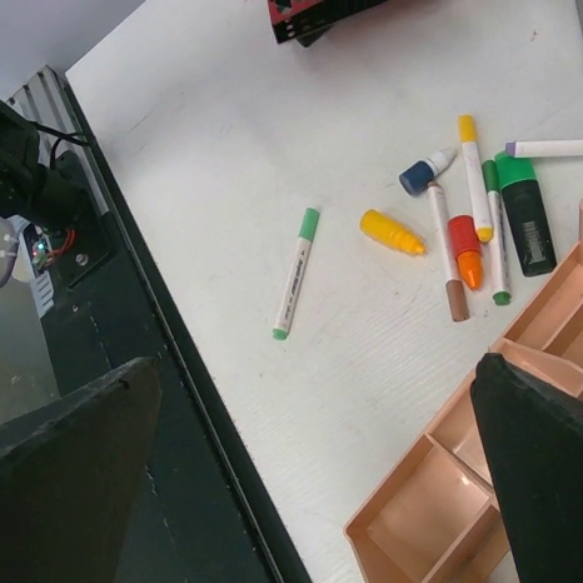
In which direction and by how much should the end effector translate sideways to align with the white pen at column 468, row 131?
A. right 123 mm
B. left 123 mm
A
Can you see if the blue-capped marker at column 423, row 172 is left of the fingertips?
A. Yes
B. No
B
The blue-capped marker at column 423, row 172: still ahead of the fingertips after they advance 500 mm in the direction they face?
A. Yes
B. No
B
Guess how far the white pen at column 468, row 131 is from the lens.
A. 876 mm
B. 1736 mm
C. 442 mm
C
